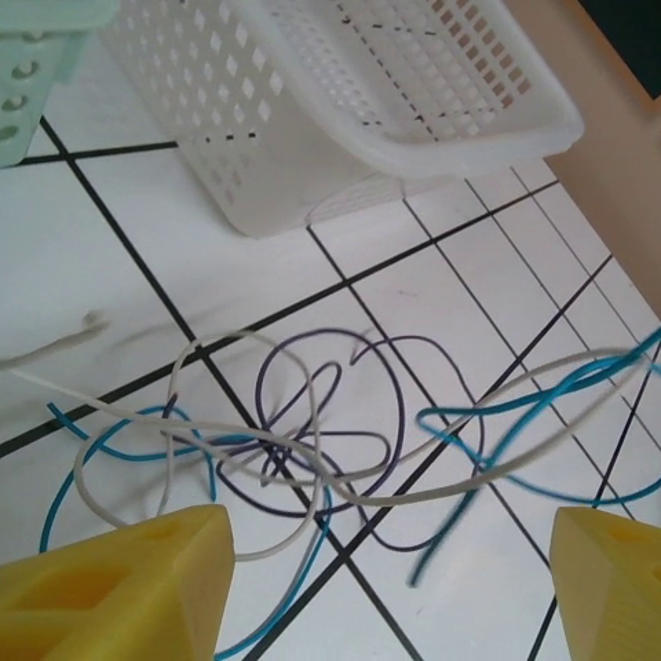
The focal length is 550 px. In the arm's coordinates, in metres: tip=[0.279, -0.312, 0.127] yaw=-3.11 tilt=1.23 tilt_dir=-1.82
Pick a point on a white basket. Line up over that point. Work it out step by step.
White basket: at (309, 109)
Spot straight below the gripper: (155, 630)
Offset right in the image ≈ -0.024 m (measured in the arm's xy plane; from this camera angle, the point appears right of the landing spot)
Offset up in the image ≈ 0.126 m
Image right, in the arm's axes = (cos(yaw), sin(yaw)) = (cos(-3.11), sin(-3.11)) = (-1.000, -0.032)
Image up, in the arm's axes = (-sin(yaw), cos(yaw)) = (0.032, -1.000)
Move = offset right · image right + offset up · image up = -0.024 · (-1.000, -0.032) + 0.126 · (0.032, -1.000) = (0.028, -0.125) m
Target = tip + move = (0.279, -0.312) + (0.028, -0.125) = (0.307, -0.437) m
Length of the move = √(0.028² + (-0.125)²) = 0.128 m
Lined up to begin with (within 0.02 m)? 0.128 ≥ 0.02, so no
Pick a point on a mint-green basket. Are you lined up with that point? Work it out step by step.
Mint-green basket: at (8, 47)
Spot straight below the gripper: (155, 630)
Offset right in the image ≈ -0.101 m
Offset up in the image ≈ 0.127 m
Image right, in the arm's axes = (cos(yaw), sin(yaw)) = (cos(-3.11), sin(-3.11)) = (-1.000, -0.032)
Image up, in the arm's axes = (-sin(yaw), cos(yaw)) = (0.032, -1.000)
Move = offset right · image right + offset up · image up = -0.101 · (-1.000, -0.032) + 0.127 · (0.032, -1.000) = (0.105, -0.124) m
Target = tip + move = (0.279, -0.312) + (0.105, -0.124) = (0.384, -0.436) m
Length of the move = √(0.105² + (-0.124)²) = 0.162 m
Lined up (within 0.02 m)? 0.162 ≥ 0.02, so no
